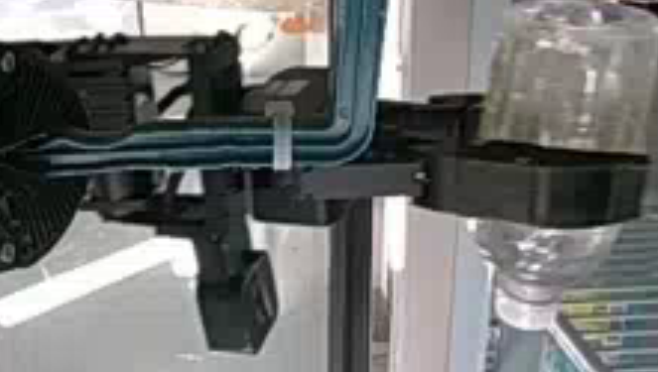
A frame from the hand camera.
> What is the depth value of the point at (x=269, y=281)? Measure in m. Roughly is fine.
0.38
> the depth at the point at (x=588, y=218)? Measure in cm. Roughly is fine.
25
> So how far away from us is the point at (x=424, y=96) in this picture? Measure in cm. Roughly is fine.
55
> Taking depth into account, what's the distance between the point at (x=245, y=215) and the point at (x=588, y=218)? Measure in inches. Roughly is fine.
7
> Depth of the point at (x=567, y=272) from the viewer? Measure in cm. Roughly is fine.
30
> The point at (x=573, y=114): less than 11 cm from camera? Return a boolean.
false
